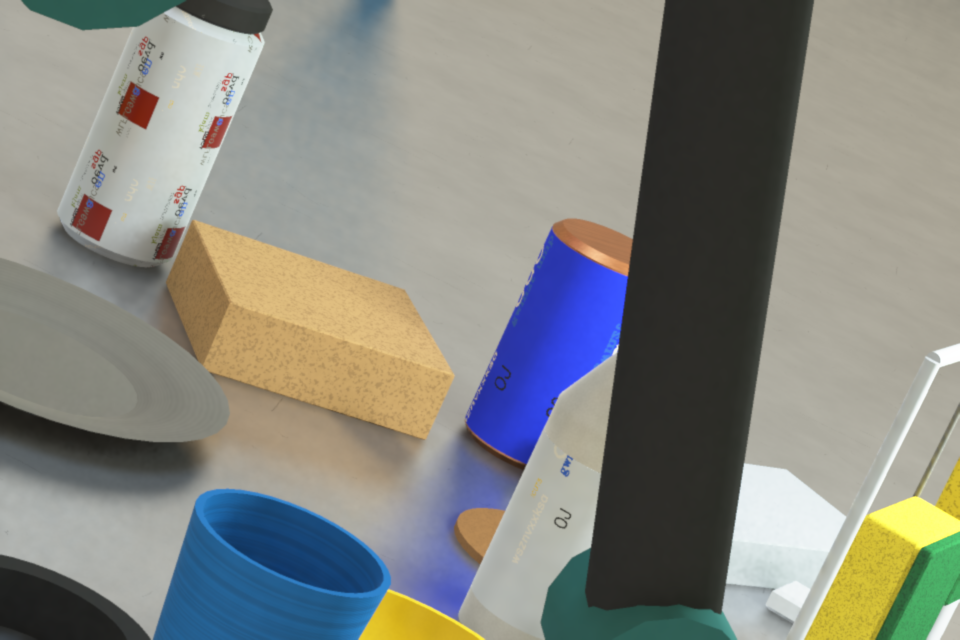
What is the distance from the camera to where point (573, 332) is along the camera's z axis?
1.74 metres

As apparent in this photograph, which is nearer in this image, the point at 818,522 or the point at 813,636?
the point at 813,636

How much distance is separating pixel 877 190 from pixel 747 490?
3.478ft

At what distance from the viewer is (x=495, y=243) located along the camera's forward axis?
2.16 meters

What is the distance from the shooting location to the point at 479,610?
151.4 centimetres

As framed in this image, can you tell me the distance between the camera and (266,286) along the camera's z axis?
1732 mm

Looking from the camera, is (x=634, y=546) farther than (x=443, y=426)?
No

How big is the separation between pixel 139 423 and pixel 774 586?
1.228 feet

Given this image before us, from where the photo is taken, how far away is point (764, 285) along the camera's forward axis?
3.460 feet

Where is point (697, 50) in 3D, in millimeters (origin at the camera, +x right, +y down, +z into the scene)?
(65, -81, 1022)

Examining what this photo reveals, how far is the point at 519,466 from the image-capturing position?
175.9 centimetres

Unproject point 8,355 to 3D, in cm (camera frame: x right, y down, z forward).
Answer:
(-21.9, 1.6, 158.6)

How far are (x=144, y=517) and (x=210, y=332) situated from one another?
0.753 feet

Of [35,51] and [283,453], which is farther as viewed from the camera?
[35,51]

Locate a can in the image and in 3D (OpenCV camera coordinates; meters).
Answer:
[552,336], at (0.037, 0.008, 1.739)

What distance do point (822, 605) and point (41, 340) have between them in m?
0.41

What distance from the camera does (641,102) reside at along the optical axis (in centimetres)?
275.3

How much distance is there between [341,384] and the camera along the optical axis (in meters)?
1.72
